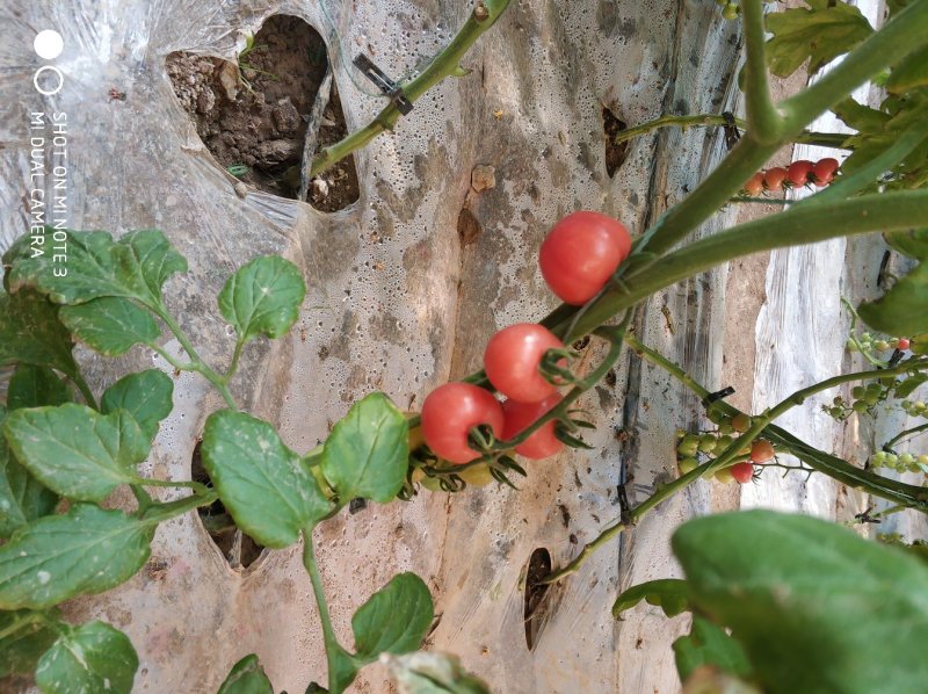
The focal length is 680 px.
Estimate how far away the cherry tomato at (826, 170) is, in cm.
51.0
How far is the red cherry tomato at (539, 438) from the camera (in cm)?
23.0
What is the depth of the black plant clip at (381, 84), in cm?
36.1
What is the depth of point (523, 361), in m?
0.203
